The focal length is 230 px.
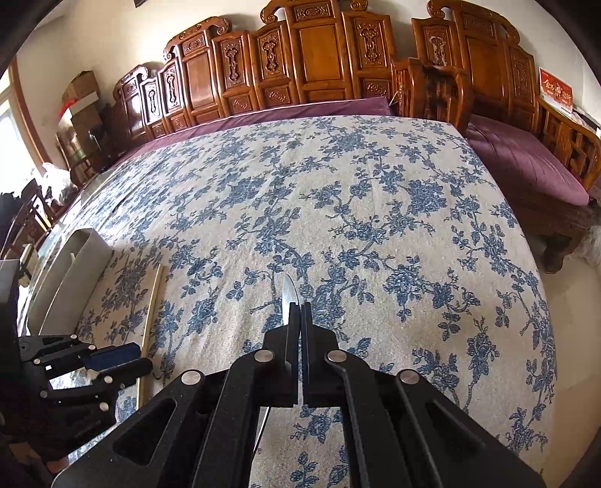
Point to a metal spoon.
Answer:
(289,297)

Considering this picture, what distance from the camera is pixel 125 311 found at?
0.202 metres

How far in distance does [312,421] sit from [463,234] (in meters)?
0.210

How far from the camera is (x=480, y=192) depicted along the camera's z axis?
219 mm

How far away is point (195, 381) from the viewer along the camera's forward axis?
6.2cm

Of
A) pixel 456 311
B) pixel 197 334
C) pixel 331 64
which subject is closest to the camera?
pixel 456 311

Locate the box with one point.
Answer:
[75, 270]

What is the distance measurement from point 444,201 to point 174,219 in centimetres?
34.7

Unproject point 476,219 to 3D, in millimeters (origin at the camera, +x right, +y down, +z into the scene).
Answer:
(191, -37, 194)

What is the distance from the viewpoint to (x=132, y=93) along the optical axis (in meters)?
1.073

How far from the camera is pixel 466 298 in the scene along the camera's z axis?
5.81 inches

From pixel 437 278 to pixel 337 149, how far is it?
248 millimetres

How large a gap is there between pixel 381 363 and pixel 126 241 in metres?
0.369

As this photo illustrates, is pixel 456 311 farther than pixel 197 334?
No

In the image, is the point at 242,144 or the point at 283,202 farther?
the point at 242,144

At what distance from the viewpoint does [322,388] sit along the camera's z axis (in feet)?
0.220

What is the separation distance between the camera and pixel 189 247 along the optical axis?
24.2cm

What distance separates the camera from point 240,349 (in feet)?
0.523

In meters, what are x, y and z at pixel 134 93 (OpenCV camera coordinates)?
(-1.225, -1.190, 1.072)
